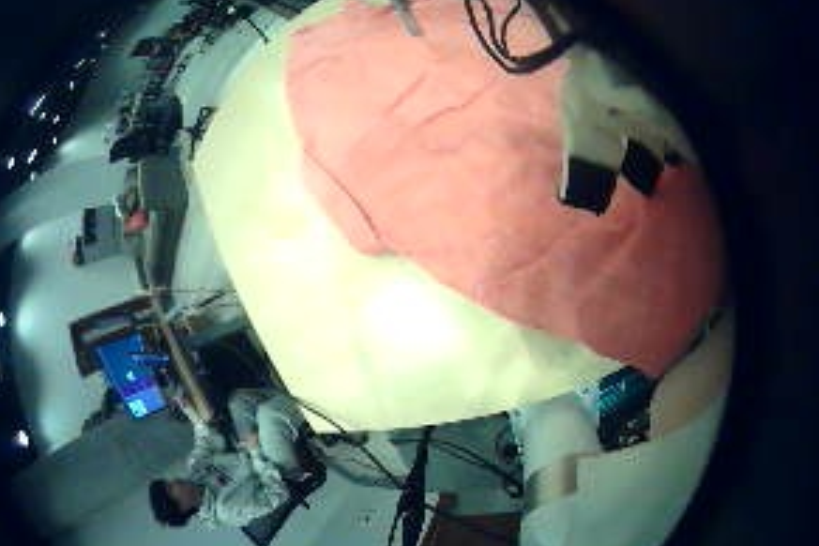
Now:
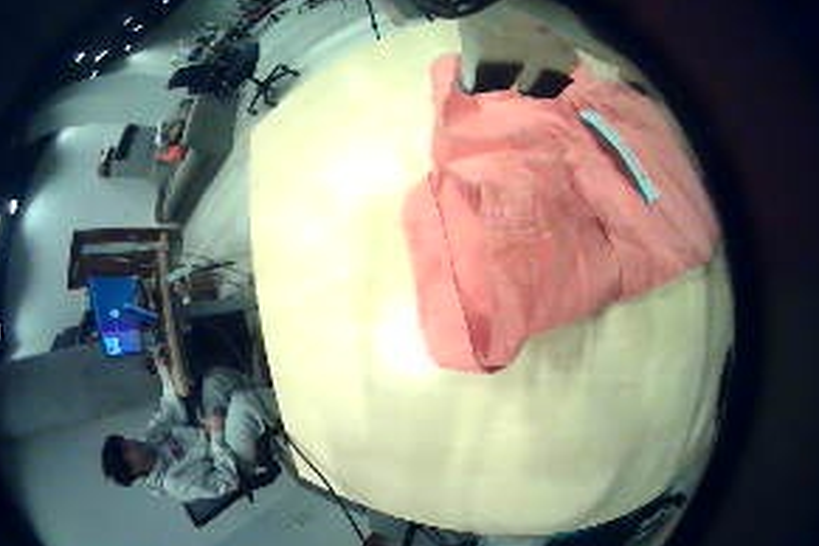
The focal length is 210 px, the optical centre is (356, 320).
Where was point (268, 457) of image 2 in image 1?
[312, 461]
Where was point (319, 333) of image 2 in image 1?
[277, 271]
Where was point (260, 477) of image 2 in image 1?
[309, 482]
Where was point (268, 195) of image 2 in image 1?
[218, 197]
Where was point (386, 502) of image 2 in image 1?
[392, 412]
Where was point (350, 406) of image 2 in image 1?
[319, 319]
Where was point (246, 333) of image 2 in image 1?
[258, 356]
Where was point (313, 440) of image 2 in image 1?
[310, 378]
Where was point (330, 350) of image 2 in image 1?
[289, 278]
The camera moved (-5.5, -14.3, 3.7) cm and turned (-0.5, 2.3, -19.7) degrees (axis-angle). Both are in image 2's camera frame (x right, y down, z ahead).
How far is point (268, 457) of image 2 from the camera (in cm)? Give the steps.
Match in image 1: (312, 461)
Lens distortion: too large to triangulate
Depth ≈ 111.3 cm
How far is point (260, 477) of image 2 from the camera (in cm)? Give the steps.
Match in image 1: (309, 482)
Lens distortion: too large to triangulate
Depth ≈ 101.3 cm
